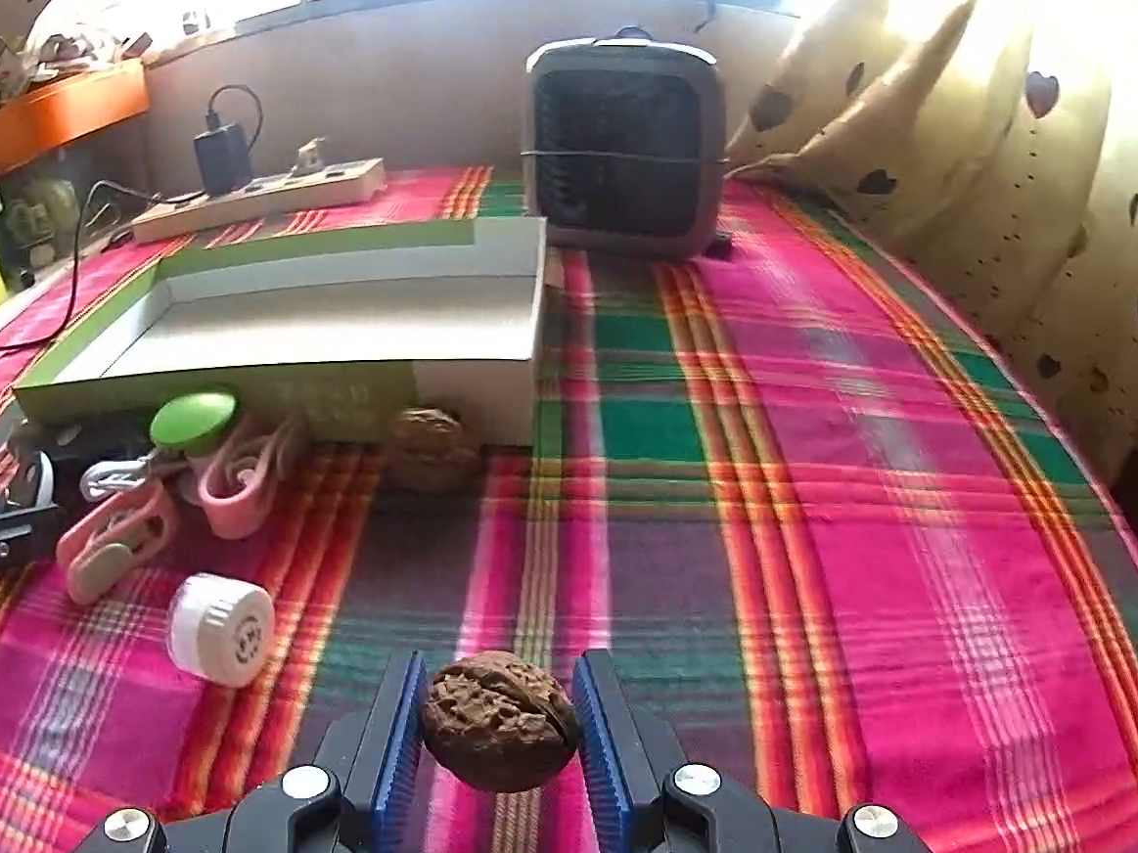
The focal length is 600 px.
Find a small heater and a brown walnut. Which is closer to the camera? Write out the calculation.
Small heater: at (624, 151), depth ≈ 27.9 cm
Brown walnut: at (502, 720), depth ≈ 9.6 cm
Depths: 9.6 < 27.9
Answer: brown walnut
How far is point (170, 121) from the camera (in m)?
0.559
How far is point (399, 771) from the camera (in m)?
0.084
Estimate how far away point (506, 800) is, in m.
0.123
